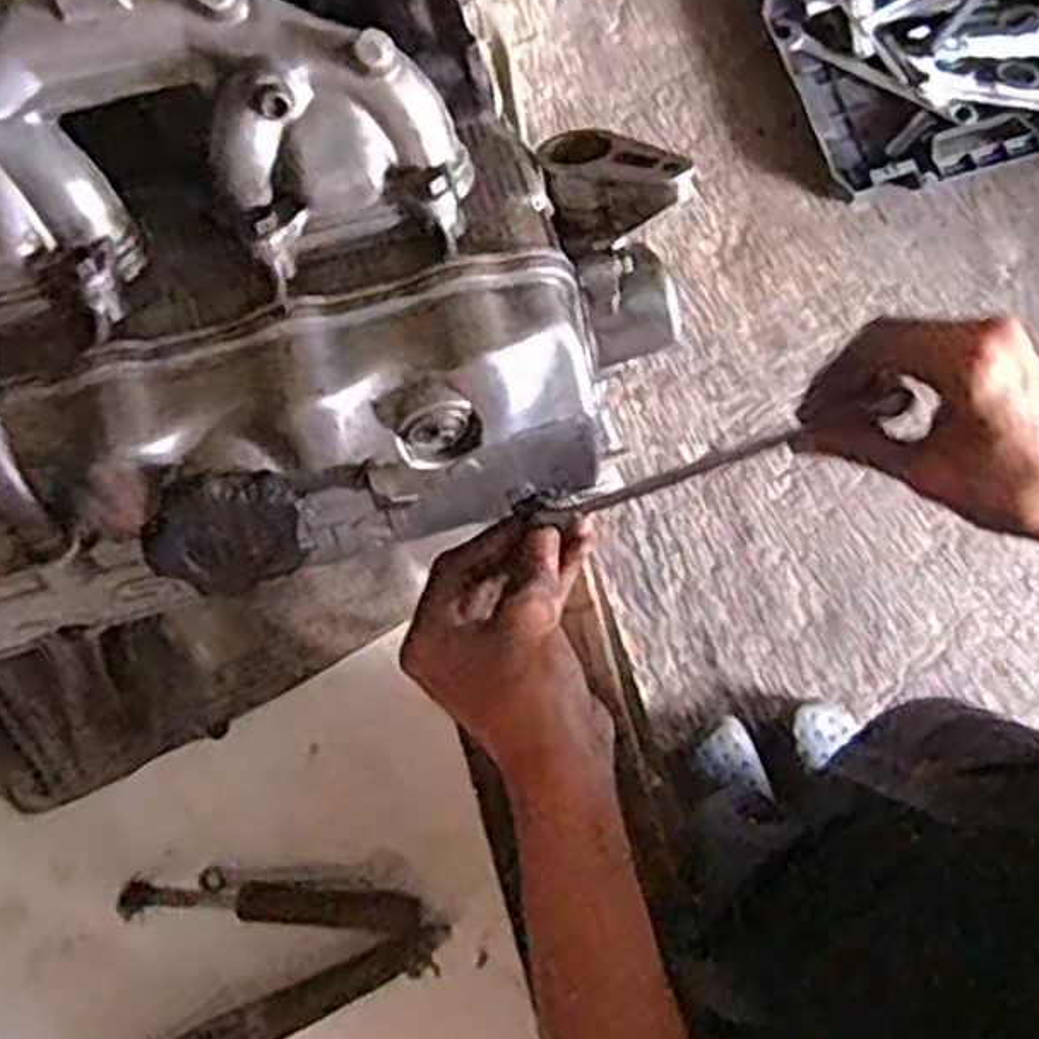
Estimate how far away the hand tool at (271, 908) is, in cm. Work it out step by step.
Edges: (119, 894), (424, 914)
Actual size across the line of sight ≈ 18.0 cm
Apparent size = √((424 − 119)² + (914 − 894)²) = 306 px
Focal length ≈ 1160 px
Depth = focal length × actual size ÷ apparent size = 1160 × 18.0 ÷ 306 = 68.2 cm
